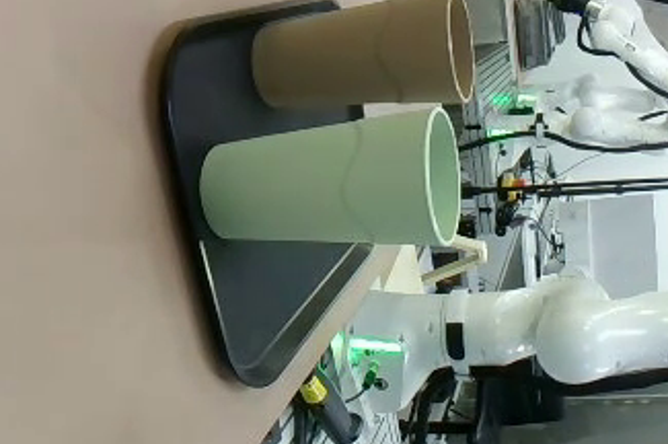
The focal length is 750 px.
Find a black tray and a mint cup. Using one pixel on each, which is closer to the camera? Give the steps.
Black tray: at (268, 290), depth ≈ 59.6 cm
Mint cup: at (377, 177), depth ≈ 41.6 cm
Comparison: 41.6 < 59.6
Closer: mint cup
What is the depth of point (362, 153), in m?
0.422
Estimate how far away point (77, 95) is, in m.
0.358
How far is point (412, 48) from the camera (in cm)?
47.5
